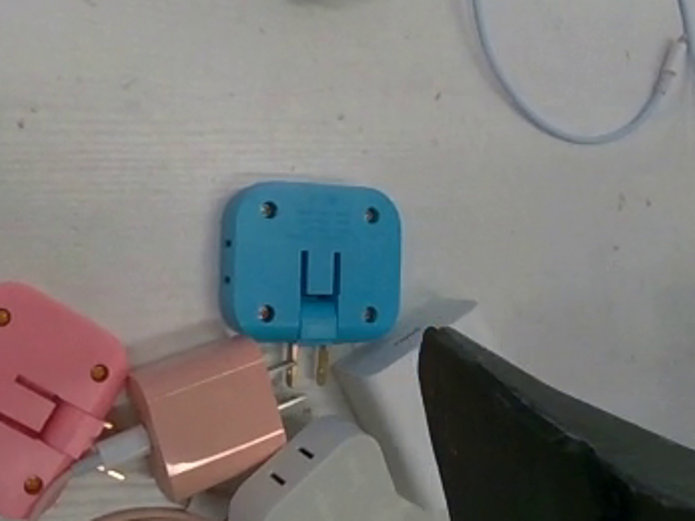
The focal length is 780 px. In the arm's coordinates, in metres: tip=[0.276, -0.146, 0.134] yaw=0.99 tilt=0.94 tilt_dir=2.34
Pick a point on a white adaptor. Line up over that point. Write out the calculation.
White adaptor: pixel (317, 517)
Where the gripper would land: (98, 307)
Error right in the picture ≈ 0.067 m
Error up in the picture ≈ -0.068 m
Picture right, in the arm's axes = (cos(yaw), sin(yaw)) = (cos(0.99), sin(0.99)) = (0.549, 0.836)
Picture up, in the arm's axes = (-sin(yaw), cos(yaw)) = (-0.836, 0.549)
Move = error right × picture right + error up × picture up = 0.067 × (0.549, 0.836) + (-0.068) × (-0.836, 0.549) = (0.094, 0.019) m
New position = tip + move = (0.276, -0.146) + (0.094, 0.019) = (0.370, -0.127) m
Length of the move = √(0.094² + 0.019²) = 0.096 m
Lined up to begin with (within 0.02 m)? 0.096 ≥ 0.02, so no
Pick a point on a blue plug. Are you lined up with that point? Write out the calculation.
Blue plug: pixel (309, 247)
Where the gripper would land: (98, 307)
Error right in the picture ≈ 0.071 m
Error up in the picture ≈ 0.021 m
Picture right, in the arm's axes = (cos(yaw), sin(yaw)) = (cos(0.99), sin(0.99)) = (0.549, 0.836)
Picture up, in the arm's axes = (-sin(yaw), cos(yaw)) = (-0.836, 0.549)
Move = error right × picture right + error up × picture up = 0.071 × (0.549, 0.836) + 0.021 × (-0.836, 0.549) = (0.021, 0.071) m
New position = tip + move = (0.276, -0.146) + (0.021, 0.071) = (0.297, -0.075) m
Length of the move = √(0.021² + 0.071²) = 0.074 m
Lined up (within 0.02 m)? 0.074 ≥ 0.02, so no
